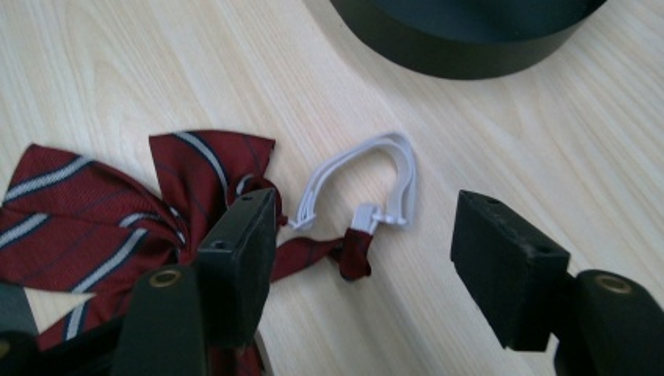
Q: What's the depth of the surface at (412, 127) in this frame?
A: Around 17.2 cm.
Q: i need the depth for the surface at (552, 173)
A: Around 16.7 cm.
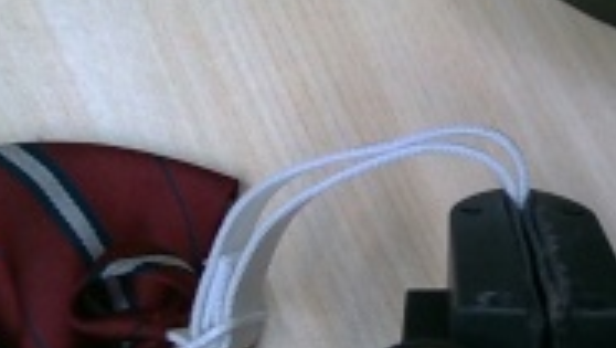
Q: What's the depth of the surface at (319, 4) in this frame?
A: Around 15.6 cm.
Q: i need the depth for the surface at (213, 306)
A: Around 14.4 cm.
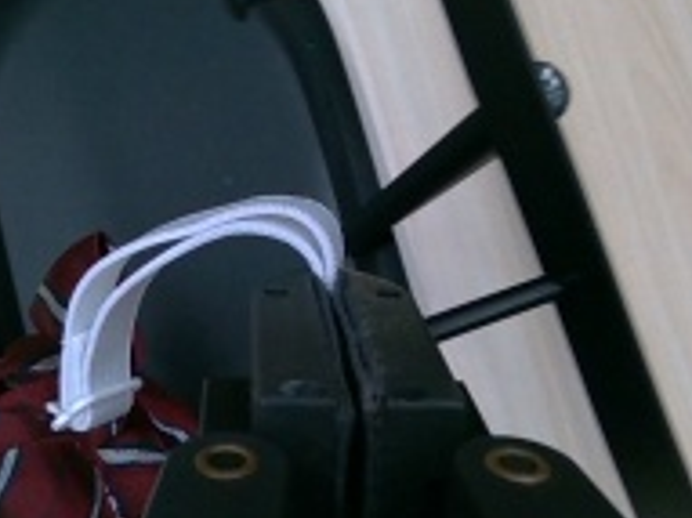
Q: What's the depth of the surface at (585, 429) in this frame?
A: Around 34.1 cm.
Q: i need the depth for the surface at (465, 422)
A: Around 7.7 cm.
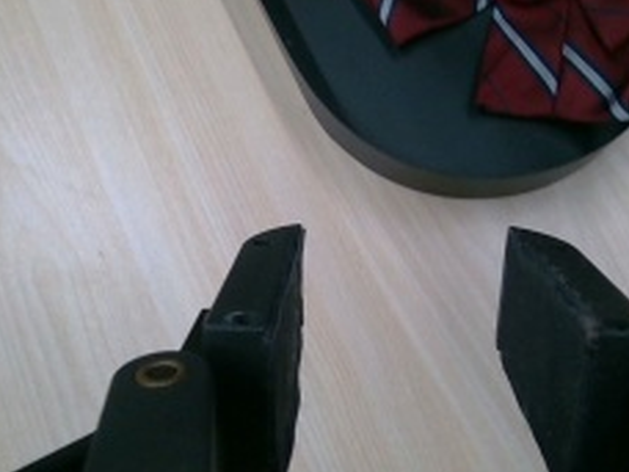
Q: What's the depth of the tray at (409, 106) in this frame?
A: Around 24.1 cm.
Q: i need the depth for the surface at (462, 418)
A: Around 21.8 cm.
